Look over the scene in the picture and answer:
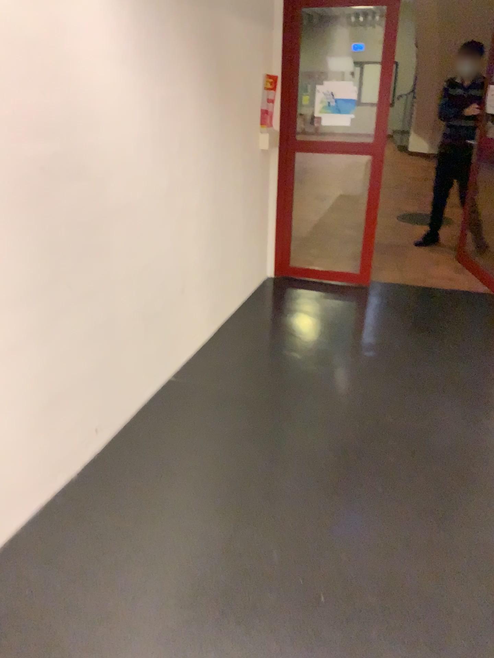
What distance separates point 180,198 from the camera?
2.85 metres

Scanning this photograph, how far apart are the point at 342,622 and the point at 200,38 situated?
2.77 metres

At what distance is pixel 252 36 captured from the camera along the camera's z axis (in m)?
3.73

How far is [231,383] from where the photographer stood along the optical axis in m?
3.01

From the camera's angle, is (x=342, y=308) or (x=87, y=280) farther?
(x=342, y=308)

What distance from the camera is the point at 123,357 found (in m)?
2.53

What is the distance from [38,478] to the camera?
204 cm

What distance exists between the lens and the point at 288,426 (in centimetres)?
263

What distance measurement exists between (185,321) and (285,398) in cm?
74

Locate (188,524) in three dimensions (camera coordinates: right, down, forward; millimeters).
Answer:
(-213, 743, 2014)

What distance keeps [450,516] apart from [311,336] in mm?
1663

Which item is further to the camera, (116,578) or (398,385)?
(398,385)

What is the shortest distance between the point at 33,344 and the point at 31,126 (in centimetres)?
72

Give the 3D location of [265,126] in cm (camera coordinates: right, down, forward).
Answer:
(14, -146, 409)

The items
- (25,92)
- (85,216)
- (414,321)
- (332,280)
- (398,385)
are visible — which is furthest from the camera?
(332,280)

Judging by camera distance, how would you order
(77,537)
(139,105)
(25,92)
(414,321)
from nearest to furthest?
(25,92) → (77,537) → (139,105) → (414,321)

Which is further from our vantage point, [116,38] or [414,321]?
[414,321]

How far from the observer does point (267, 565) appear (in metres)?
1.84

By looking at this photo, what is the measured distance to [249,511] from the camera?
208 centimetres

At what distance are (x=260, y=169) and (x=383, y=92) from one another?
102cm

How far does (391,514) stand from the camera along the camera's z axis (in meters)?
2.09

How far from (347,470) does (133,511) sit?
0.89 metres

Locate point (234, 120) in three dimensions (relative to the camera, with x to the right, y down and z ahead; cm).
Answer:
(-7, -127, 348)
